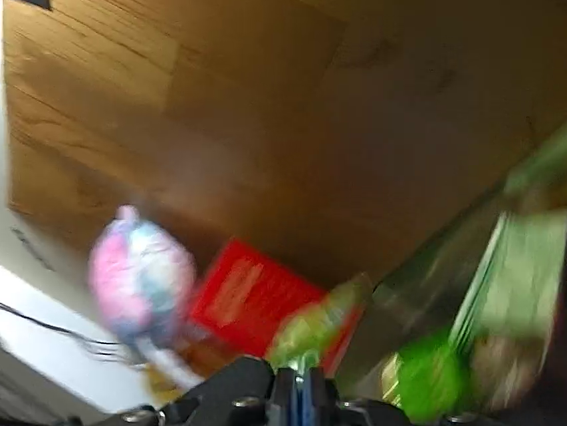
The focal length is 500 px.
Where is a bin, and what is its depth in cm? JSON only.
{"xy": [522, 261], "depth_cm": 16.2}
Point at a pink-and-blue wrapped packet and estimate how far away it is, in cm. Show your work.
Position in the image: (143, 281)
Opposite edges: (108, 328), (173, 237)
Size in the image = sqrt((173 - 108)^2 + (328 - 237)^2) = 112 px
Real size ≈ 12.8 cm
Distance = focal length * real size / size in the image = 500 * 12.8 / 112 = 57.1 cm
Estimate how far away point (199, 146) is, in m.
0.464
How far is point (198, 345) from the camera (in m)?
0.507
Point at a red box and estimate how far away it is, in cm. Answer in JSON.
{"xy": [256, 288], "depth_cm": 49.2}
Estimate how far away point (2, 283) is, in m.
0.909
